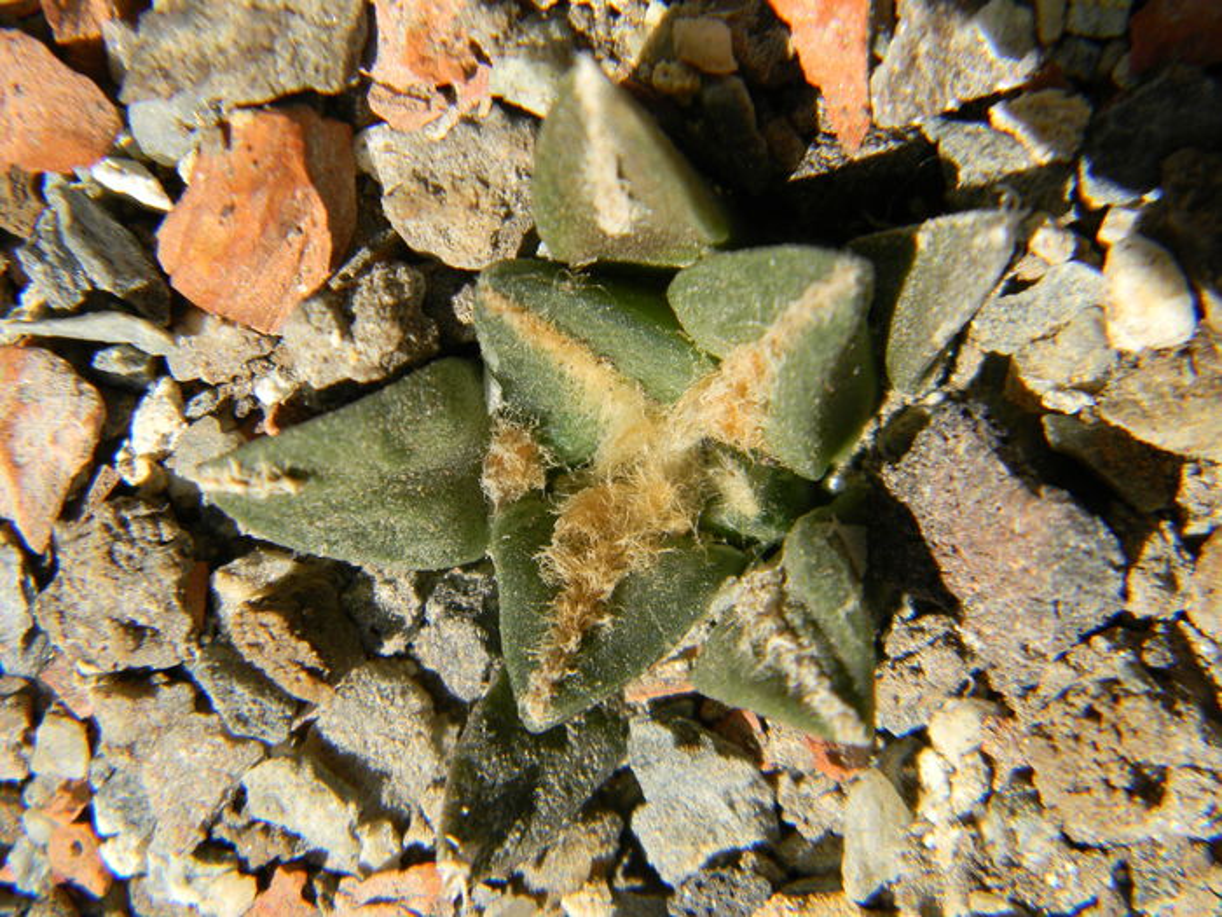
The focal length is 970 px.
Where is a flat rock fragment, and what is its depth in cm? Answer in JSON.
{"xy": [1006, 547], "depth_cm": 4.9}
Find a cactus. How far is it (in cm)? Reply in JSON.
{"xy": [627, 460], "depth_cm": 5.5}
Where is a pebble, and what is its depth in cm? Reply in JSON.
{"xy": [262, 215], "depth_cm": 5.5}
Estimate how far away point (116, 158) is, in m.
0.057
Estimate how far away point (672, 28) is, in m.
0.052
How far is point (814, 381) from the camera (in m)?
0.044
